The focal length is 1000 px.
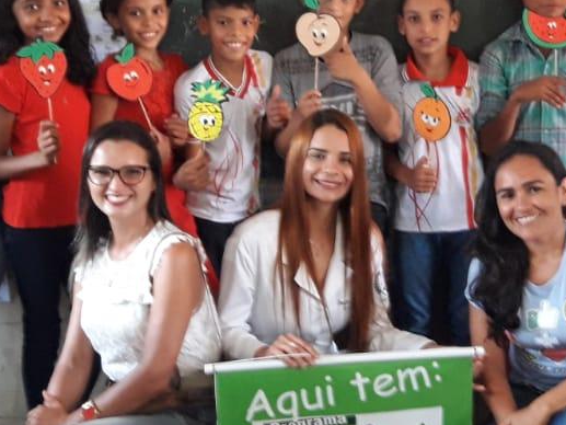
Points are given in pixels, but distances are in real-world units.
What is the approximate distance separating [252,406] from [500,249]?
2.32 ft

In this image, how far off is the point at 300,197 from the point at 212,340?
0.40 metres

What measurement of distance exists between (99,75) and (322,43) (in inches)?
25.0

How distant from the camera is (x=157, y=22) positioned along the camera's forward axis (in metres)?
2.78

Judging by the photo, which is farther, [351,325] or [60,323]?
[60,323]

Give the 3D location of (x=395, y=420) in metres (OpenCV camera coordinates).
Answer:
(0.26, 0.48, 2.33)

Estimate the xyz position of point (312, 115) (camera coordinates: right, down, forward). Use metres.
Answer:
(0.07, -0.24, 2.43)

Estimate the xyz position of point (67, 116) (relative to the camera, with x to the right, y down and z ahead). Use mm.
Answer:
(-585, -262, 2734)

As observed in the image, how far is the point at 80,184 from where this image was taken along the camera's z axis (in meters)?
2.50

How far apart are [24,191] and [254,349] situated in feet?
2.68

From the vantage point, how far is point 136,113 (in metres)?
2.77

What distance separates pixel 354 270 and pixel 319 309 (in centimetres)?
13

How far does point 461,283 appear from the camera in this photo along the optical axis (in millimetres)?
2880

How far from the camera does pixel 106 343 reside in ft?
7.97

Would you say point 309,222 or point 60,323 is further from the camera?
point 60,323

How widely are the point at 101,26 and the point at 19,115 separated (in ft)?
1.95

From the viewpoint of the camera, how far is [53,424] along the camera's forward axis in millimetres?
2389

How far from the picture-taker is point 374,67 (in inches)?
114

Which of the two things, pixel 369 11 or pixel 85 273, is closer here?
pixel 85 273

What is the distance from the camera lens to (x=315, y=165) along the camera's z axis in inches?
93.6

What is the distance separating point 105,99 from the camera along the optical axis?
9.02 ft
